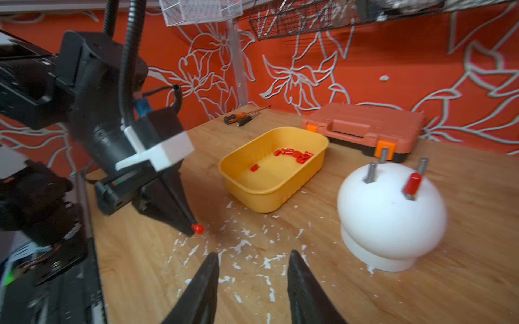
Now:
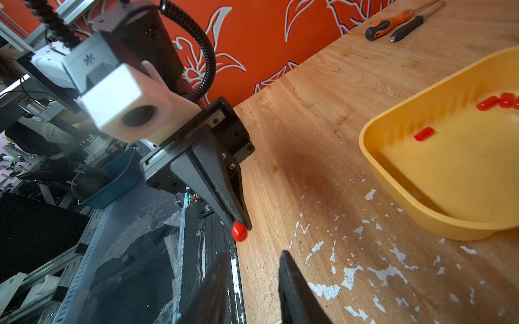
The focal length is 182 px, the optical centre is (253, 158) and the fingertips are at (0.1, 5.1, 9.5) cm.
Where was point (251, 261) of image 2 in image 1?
[123, 293]
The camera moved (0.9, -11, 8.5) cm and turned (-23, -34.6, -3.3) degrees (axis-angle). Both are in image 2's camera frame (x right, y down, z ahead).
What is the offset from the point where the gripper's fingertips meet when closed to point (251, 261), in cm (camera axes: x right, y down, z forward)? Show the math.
Same point in image 1: (123, 293)
Lens distortion: small
Without the rotation = (123, 293) rotated by (23, 34.6, 3.3) degrees = (256, 185)
Disparity in y = 185 - 261 = -76 px
Pixels from centre = 185 - 158 = 27 px
Depth = (focal length * move down - pixels from centre * move ahead) / disparity = (182 * (-11) - 27 * 8.5) / (-76) = (-2002 - 229.5) / (-76) = -2231.5 / (-76) = 29.4 cm
Right of the camera ≈ -0.4 cm
Down from the camera ≈ 15.6 cm
From the fingertips = (right, down, depth) - fingertips = (-0.4, 15.6, 29.4) - (0.1, 5.1, 9.5) = (-0.5, 10.5, 19.9) cm
Would closing now pinch that exact spot? no
